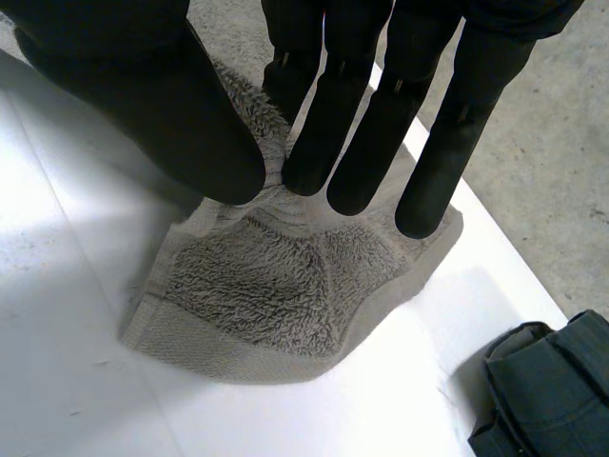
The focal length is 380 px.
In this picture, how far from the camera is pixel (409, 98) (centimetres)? 12.8 cm
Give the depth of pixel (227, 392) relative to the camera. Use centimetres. 14.4 cm
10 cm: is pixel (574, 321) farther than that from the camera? Yes
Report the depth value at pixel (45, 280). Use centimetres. 12.4 cm
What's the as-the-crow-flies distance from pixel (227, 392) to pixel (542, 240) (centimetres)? 53.4 cm
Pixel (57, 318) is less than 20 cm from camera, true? Yes
